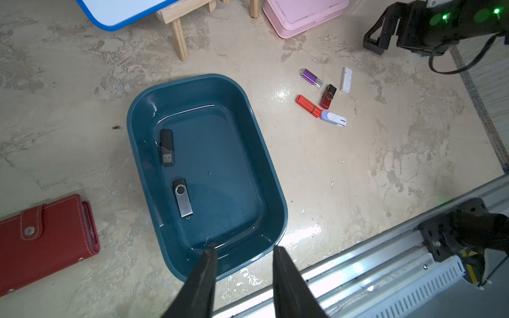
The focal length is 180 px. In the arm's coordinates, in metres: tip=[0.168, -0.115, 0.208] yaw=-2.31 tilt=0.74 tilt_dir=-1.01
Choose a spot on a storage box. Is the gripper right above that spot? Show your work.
Storage box: at (265, 165)
Spot straight below the gripper: (218, 220)
Gap right in the image ≈ 0.064 m
Gap up in the image ≈ 0.076 m
Image right, in the arm's axes = (cos(yaw), sin(yaw)) = (cos(-2.31), sin(-2.31)) = (-0.674, -0.739)
Image up, in the arm's axes = (-sin(yaw), cos(yaw)) = (0.739, -0.674)
Move = gap right × image right + gap up × image up = 0.064 × (-0.674, -0.739) + 0.076 × (0.739, -0.674) = (0.013, -0.099) m
Target = tip + move = (0.168, -0.115) + (0.013, -0.099) = (0.181, -0.214) m
Distance to move = √(0.013² + (-0.099)²) = 0.100 m
Lined up (within 0.02 m)? 0.100 ≥ 0.02, so no
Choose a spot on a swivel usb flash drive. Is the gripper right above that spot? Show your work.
Swivel usb flash drive: at (181, 198)
Spot straight below the gripper: (218, 220)
Gap right in the image ≈ -0.054 m
Gap up in the image ≈ 0.032 m
Image right, in the arm's axes = (cos(yaw), sin(yaw)) = (cos(-2.31), sin(-2.31)) = (-0.674, -0.739)
Image up, in the arm's axes = (-sin(yaw), cos(yaw)) = (0.739, -0.674)
Move = gap right × image right + gap up × image up = -0.054 × (-0.674, -0.739) + 0.032 × (0.739, -0.674) = (0.060, 0.018) m
Target = tip + move = (0.168, -0.115) + (0.060, 0.018) = (0.228, -0.097) m
Distance to move = √(0.060² + 0.018²) = 0.063 m
Lined up (within 0.02 m)? 0.063 ≥ 0.02, so no
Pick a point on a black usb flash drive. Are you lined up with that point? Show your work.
Black usb flash drive: at (166, 147)
Spot straight below the gripper: (218, 220)
Gap right in the image ≈ -0.082 m
Gap up in the image ≈ 0.104 m
Image right, in the arm's axes = (cos(yaw), sin(yaw)) = (cos(-2.31), sin(-2.31)) = (-0.674, -0.739)
Image up, in the arm's axes = (-sin(yaw), cos(yaw)) = (0.739, -0.674)
Move = gap right × image right + gap up × image up = -0.082 × (-0.674, -0.739) + 0.104 × (0.739, -0.674) = (0.132, -0.009) m
Target = tip + move = (0.168, -0.115) + (0.132, -0.009) = (0.300, -0.124) m
Distance to move = √(0.132² + (-0.009)²) = 0.132 m
Lined up (within 0.02 m)? 0.132 ≥ 0.02, so no
